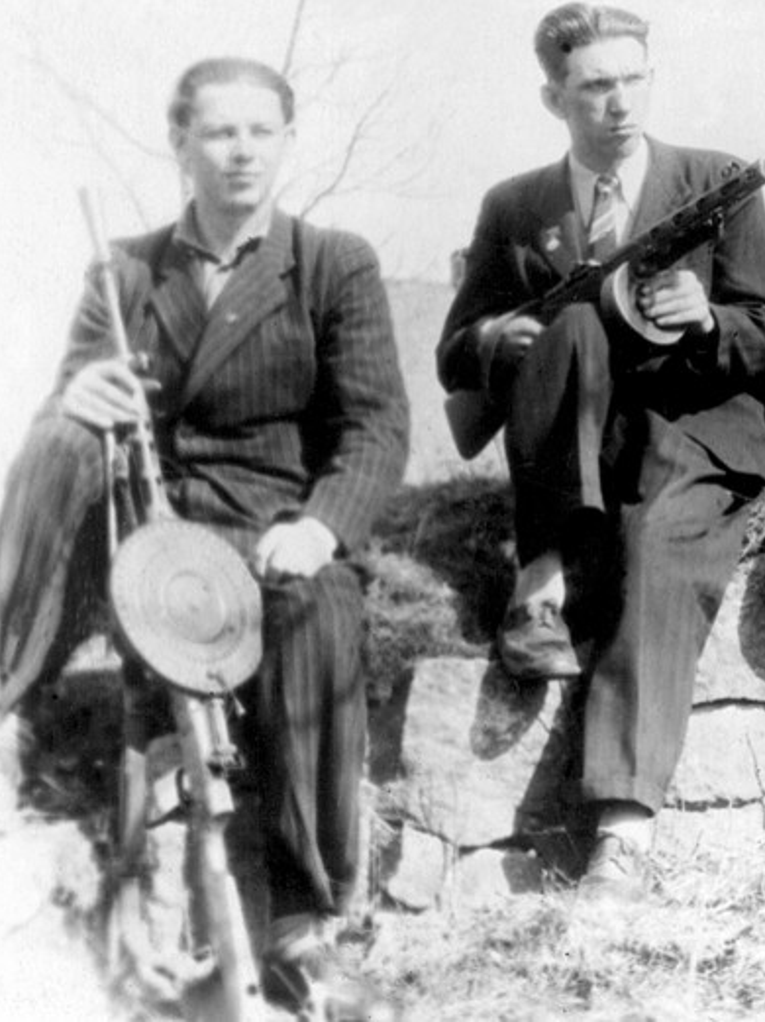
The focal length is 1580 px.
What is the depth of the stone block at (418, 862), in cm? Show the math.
Endpoints: (427, 831), (408, 911)
True span ≈ 20.0 cm
Span in the image = sqrt((427 - 408)^2 + (911 - 831)^2) = 82 px
Depth = focal length * true span / span in the image = 1580 * 20.0 / 82 = 385.4 cm
